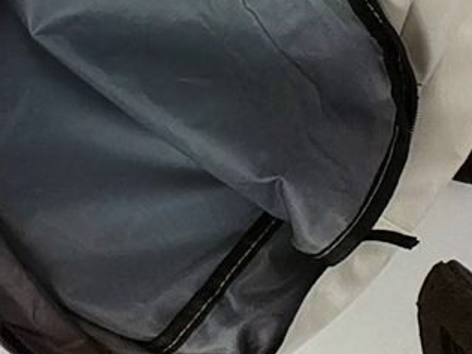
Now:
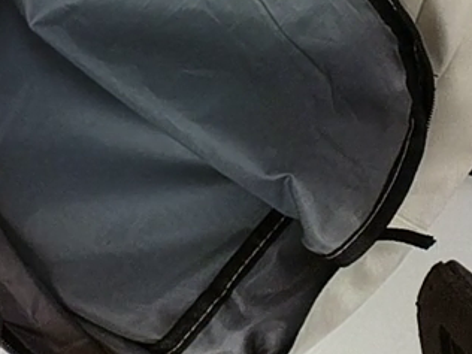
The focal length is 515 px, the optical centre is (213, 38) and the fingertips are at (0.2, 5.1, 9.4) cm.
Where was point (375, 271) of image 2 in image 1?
[363, 270]
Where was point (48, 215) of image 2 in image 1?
[48, 218]
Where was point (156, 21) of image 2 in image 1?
[153, 32]
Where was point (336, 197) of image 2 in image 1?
[325, 200]
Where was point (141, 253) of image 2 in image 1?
[138, 254]
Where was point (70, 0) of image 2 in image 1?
[72, 11]
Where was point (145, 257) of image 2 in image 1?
[142, 258]
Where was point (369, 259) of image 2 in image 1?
[356, 258]
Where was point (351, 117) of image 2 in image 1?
[339, 124]
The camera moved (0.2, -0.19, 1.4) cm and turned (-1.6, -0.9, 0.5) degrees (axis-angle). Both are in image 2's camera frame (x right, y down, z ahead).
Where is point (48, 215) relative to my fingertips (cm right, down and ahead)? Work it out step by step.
Same point in image 1: (48, 218)
Lens distortion: noticeable, but triangulation still works here
Corrected for the turn = (48, 218) rotated by (1.6, 0.9, -0.5) degrees = (60, 203)
Disparity in x = 60 - 48 = 12 px
Pixels from centre = 60 - 213 = -153 px
Depth = (focal length * move right - pixels from centre * move ahead) / disparity = (515 * 0.2 - (-153) * 1.4) / 12 = (103 - (-214.2)) / 12 = 317.2 / 12 = 26.4 cm
Right of the camera ~ -9.1 cm
Down from the camera ~ 9.8 cm
From the fingertips = (right, down, depth) - fingertips = (-9.1, 9.8, 26.4) - (0.2, 5.1, 9.4) = (-9.3, 4.7, 17.0) cm
Would the fingertips close on that exact spot? no
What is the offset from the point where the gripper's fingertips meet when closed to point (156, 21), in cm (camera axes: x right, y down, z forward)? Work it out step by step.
Same point in image 1: (153, 32)
Lens distortion: small
Corrected for the turn = (153, 32) rotated by (1.6, 0.9, -0.5) degrees = (161, 18)
Disparity in x = 161 - 156 = 5 px, too small to triangulate
Depth ~ 27.4 cm
Right of the camera = (x - centre x) * depth / focal length = (156 - 213) * 27.4 / 515 = -3.0 cm
Down from the camera = (y - centre y) * depth / focal length = (21 - 38) * 27.4 / 515 = -0.9 cm
From the fingertips = (right, down, depth) - fingertips = (-3.0, -0.9, 27.4) - (0.2, 5.1, 9.4) = (-3.2, -6.0, 18.0) cm
Would the fingertips close on that exact spot? no
